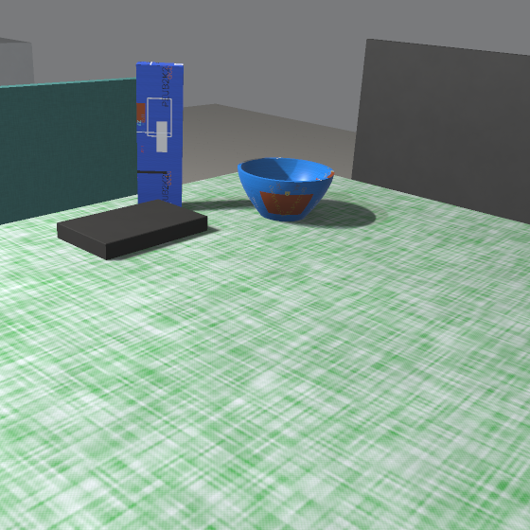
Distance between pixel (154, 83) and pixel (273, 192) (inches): 8.2
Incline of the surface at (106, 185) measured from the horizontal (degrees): 90
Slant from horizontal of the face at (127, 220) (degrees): 0
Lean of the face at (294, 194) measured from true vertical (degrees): 22
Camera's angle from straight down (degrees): 68
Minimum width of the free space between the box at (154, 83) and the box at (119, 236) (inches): 0.3
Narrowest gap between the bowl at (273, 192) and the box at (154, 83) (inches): 3.0
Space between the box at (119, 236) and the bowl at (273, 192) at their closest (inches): 3.0
